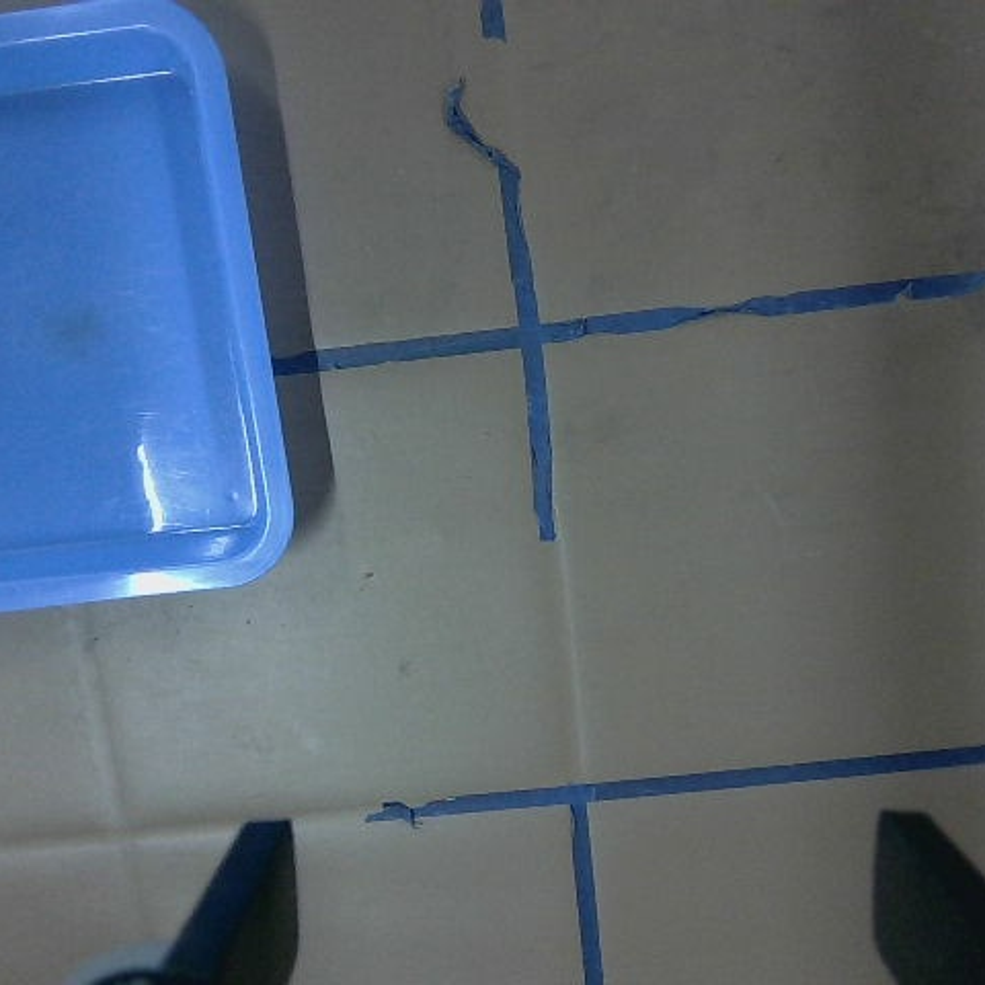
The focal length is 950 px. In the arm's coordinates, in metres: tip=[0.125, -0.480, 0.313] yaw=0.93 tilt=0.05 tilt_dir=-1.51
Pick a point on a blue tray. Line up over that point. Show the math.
Blue tray: at (64, 436)
Spot straight below the gripper: (557, 531)
Offset right in the picture ≈ -0.242 m
Offset up in the picture ≈ 0.052 m
Picture right, in the arm's axes = (cos(yaw), sin(yaw)) = (cos(0.93), sin(0.93)) = (0.598, 0.802)
Picture up, in the arm's axes = (-sin(yaw), cos(yaw)) = (-0.802, 0.598)
Move = offset right × picture right + offset up × picture up = -0.242 × (0.598, 0.802) + 0.052 × (-0.802, 0.598) = (-0.186, -0.163) m
Target = tip + move = (0.125, -0.480) + (-0.186, -0.163) = (-0.061, -0.643) m
Length of the move = √((-0.186)² + (-0.163)²) = 0.247 m
Lined up to begin with (within 0.02 m)? 0.247 ≥ 0.02, so no
